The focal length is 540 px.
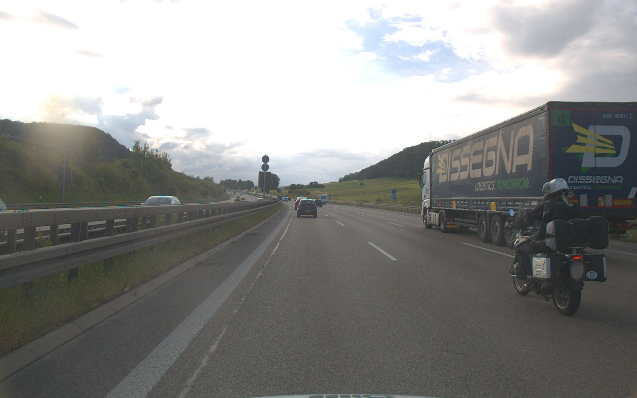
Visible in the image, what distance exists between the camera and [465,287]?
31.6 ft

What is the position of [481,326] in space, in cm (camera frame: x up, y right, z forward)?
(-154, 194, 661)

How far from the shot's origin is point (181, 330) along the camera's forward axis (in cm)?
625

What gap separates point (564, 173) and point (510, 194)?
3718 mm

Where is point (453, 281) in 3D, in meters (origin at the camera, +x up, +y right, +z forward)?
(-1.57, 2.51, 10.32)

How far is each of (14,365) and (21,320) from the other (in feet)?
2.66

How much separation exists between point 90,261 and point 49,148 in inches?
2894

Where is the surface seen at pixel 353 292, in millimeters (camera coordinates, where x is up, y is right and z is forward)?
(-1560, 507, 9089)

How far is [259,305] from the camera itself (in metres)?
7.86

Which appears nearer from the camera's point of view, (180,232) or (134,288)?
(134,288)

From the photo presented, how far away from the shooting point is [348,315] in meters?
7.25

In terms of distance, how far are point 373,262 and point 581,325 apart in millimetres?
6812

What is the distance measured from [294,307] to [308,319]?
868 mm

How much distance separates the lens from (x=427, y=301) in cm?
823

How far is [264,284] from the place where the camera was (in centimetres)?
976

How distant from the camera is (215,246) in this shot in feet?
50.8

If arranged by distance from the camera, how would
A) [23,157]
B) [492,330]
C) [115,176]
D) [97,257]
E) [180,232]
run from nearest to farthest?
[492,330] → [97,257] → [180,232] → [23,157] → [115,176]

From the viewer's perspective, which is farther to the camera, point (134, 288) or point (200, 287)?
point (200, 287)

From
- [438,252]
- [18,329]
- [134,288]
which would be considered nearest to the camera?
[18,329]

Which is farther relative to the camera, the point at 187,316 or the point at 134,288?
the point at 134,288

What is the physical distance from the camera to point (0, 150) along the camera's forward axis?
50.2 meters

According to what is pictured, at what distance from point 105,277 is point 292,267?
177 inches

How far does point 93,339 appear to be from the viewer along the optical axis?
572 cm
